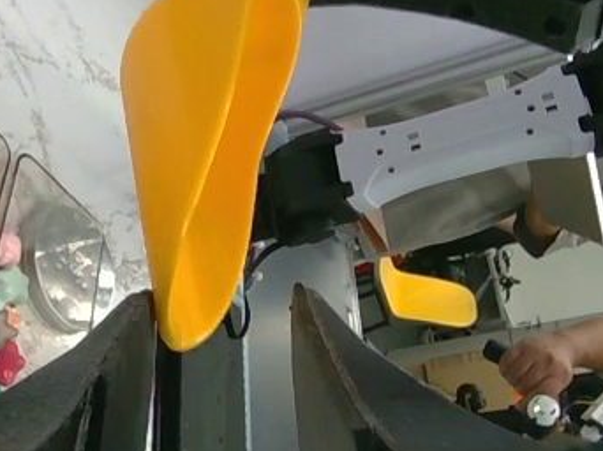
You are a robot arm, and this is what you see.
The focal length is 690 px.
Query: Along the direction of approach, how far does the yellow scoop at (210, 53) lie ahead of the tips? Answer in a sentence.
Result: Depth-wise, along the approach, the yellow scoop at (210, 53) lies in front of the fingers by 6.6 cm.
